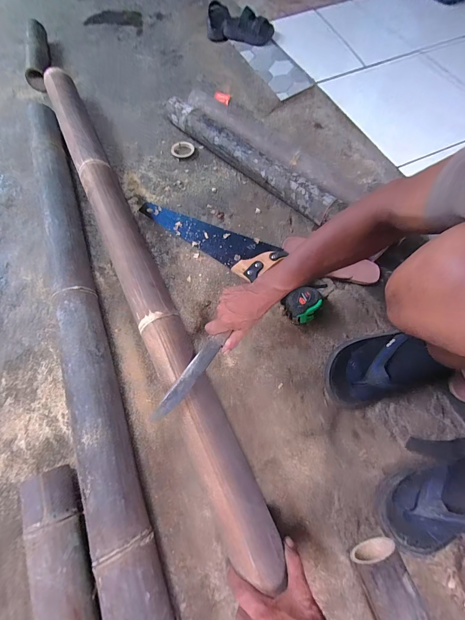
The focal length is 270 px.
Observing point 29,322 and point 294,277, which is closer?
point 294,277

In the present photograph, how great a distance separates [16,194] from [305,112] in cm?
88.3

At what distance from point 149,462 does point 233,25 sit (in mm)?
1348

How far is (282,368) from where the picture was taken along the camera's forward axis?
571 mm

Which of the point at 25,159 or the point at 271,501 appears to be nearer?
the point at 271,501

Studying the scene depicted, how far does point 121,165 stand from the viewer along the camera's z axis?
78.6cm

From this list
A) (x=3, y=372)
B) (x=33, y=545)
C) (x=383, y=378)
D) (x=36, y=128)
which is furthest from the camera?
(x=36, y=128)

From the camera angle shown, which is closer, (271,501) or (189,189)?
(271,501)

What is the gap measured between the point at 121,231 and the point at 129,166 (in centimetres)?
32.0

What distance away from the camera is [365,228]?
1.187 ft

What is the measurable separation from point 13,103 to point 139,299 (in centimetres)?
89.9

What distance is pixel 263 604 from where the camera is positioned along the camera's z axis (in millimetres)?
351

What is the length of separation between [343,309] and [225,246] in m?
0.318

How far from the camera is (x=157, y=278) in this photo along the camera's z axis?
0.578 meters

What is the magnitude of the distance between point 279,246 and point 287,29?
87.6 centimetres

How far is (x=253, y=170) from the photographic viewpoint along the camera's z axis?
710 millimetres

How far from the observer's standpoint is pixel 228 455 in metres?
0.441

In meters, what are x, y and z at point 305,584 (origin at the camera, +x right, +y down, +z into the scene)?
(0.099, 0.373, 0.366)

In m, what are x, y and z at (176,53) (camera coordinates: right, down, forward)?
(-0.200, -0.917, 0.963)

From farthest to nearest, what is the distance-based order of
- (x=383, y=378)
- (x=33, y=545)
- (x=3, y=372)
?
(x=3, y=372) → (x=383, y=378) → (x=33, y=545)

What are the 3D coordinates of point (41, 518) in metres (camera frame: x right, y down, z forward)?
(-0.289, 0.317, 0.409)

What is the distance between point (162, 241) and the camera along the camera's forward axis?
0.697 m

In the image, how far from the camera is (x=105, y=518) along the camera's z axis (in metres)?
0.393
